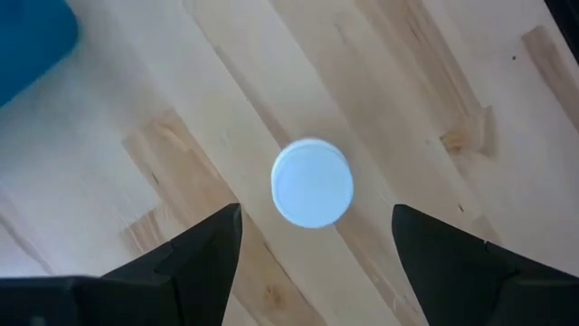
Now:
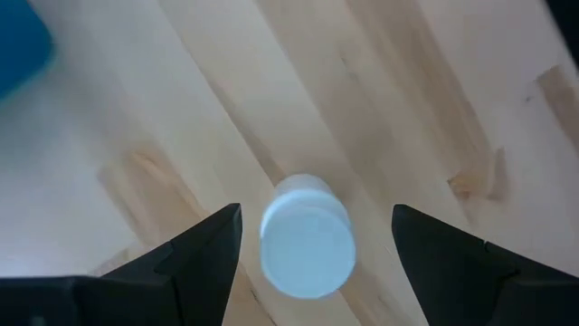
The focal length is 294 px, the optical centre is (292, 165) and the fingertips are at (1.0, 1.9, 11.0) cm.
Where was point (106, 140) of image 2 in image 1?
[129, 112]
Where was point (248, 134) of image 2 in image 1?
[256, 101]
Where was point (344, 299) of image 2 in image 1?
[340, 235]
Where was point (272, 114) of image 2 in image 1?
[277, 81]
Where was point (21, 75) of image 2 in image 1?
[54, 56]
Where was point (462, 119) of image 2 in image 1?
[452, 80]
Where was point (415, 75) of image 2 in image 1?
[406, 40]
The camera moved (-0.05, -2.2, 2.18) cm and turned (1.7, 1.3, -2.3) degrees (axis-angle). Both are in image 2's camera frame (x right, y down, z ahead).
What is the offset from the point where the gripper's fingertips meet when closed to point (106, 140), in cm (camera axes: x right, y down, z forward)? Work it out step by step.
Same point in image 1: (129, 112)
Lens distortion: small
Without the rotation = (129, 112) rotated by (-1.7, -1.3, 2.3) degrees = (123, 114)
Parallax in y = 114 − 140 = -26 px
Pixels from centre = 114 − 165 = -51 px
Depth = (focal length × move down − pixels from centre × move ahead) ÷ parallax = (294 × (-2.2) − (-51) × 2.18) ÷ (-26) = (-646.8 − (-111.18)) ÷ (-26) = -535.62 ÷ (-26) = 20.6 cm
Right of the camera ≈ -13.2 cm
Down from the camera ≈ -1.8 cm
From the fingertips = (right, down, depth) − fingertips = (-13.2, -1.8, 20.6) − (1.0, 1.9, 11.0) = (-14.2, -3.7, 9.6) cm
Is that point where the fingertips would close? no
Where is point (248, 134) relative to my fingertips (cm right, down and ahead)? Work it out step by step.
Same point in image 1: (256, 101)
Lens distortion: small
Without the rotation = (256, 101) rotated by (-1.7, -1.3, 2.3) degrees = (252, 108)
Parallax in y = 108 − 134 = -26 px
Pixels from centre = 108 − 165 = -57 px
Depth = (focal length × move down − pixels from centre × move ahead) ÷ parallax = (294 × (-2.2) − (-57) × 2.18) ÷ (-26) = (-646.8 − (-124.26)) ÷ (-26) = -522.54 ÷ (-26) = 20.1 cm
Right of the camera = (x − centre x) × depth ÷ focal length = (248 − 292) × 20.1 ÷ 294 = -3.0 cm
Down from the camera = (y − centre y) × depth ÷ focal length = (134 − 165) × 20.1 ÷ 294 = -2.1 cm
From the fingertips = (right, down, depth) − fingertips = (-3.0, -2.1, 20.1) − (1.0, 1.9, 11.0) = (-4.0, -4.0, 9.1) cm
Is that point where the fingertips would close? no
